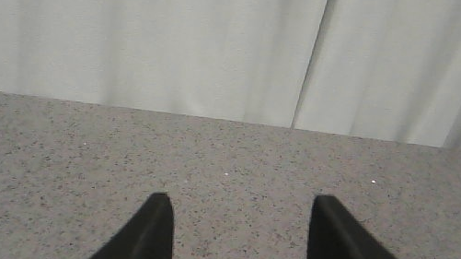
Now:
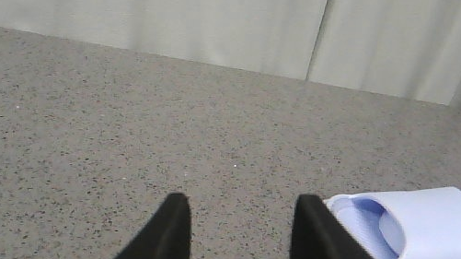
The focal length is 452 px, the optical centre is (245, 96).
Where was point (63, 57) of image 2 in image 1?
[24, 124]
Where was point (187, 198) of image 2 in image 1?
on the gripper
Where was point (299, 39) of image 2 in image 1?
[284, 87]
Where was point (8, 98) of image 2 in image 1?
out of view
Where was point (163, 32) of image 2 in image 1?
[137, 83]
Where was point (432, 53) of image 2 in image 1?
[424, 97]
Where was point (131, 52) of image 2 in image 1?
[102, 107]
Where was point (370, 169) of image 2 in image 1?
hidden
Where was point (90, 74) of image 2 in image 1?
[53, 146]
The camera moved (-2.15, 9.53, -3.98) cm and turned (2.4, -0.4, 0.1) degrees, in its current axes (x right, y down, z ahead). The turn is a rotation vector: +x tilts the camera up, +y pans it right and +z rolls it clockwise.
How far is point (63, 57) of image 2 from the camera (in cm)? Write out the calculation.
In image 1: (24, 124)
Lens distortion: small
Without the rotation = (24, 124) rotated by (-2.4, 0.4, -0.1) degrees = (27, 143)
Disparity in y = 143 - 57 = 86 px
Pixels from centre = 143 - 96 = 47 px
Depth = (focal length * move down - pixels from centre * move ahead) / disparity = (452 * 9.53 - 47 * (-3.98)) / 86 = (4307.56 - (-187.06)) / 86 = 4494.62 / 86 = 52.3 cm
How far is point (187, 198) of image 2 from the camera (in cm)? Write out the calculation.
In image 1: it moves with the camera, so can't triangulate
Depth by eye ~ 10.6 cm
